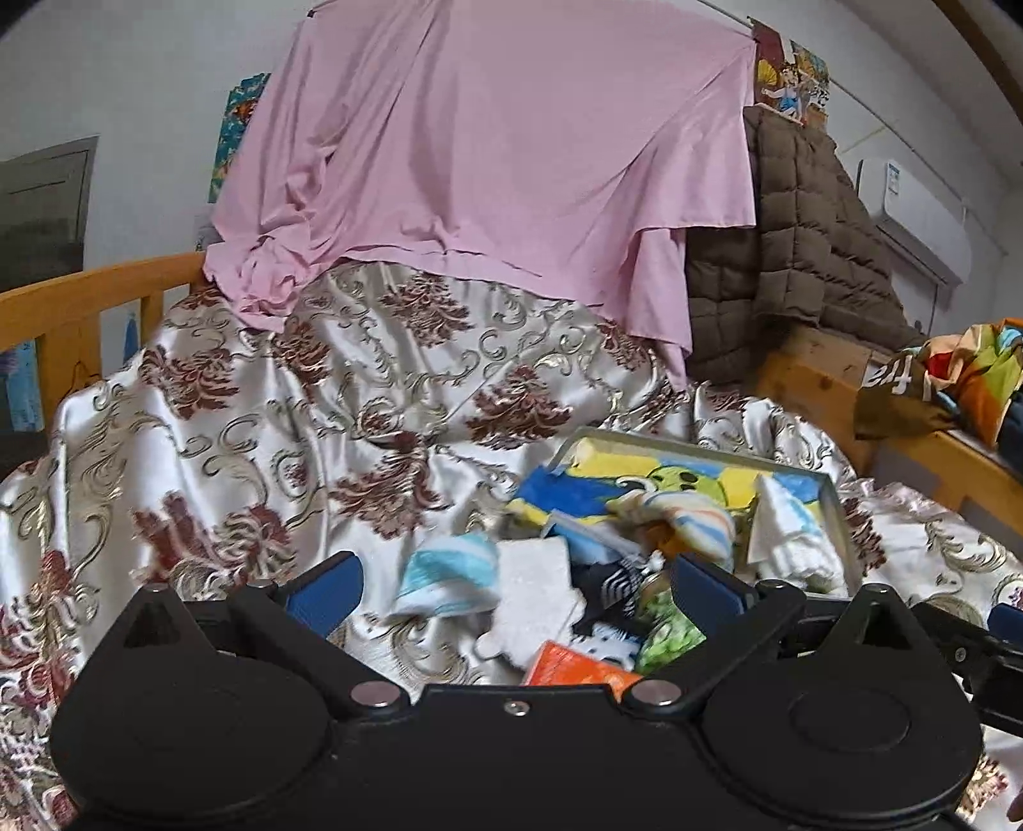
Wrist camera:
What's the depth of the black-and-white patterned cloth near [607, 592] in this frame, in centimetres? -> 31.1 centimetres.
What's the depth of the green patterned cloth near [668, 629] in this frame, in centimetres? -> 30.9 centimetres.
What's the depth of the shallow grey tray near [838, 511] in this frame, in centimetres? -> 46.0 centimetres.
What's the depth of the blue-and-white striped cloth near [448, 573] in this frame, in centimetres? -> 30.7 centimetres.
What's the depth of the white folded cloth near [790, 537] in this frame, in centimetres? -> 36.3 centimetres.
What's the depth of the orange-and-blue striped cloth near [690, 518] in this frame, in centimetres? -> 36.4 centimetres.
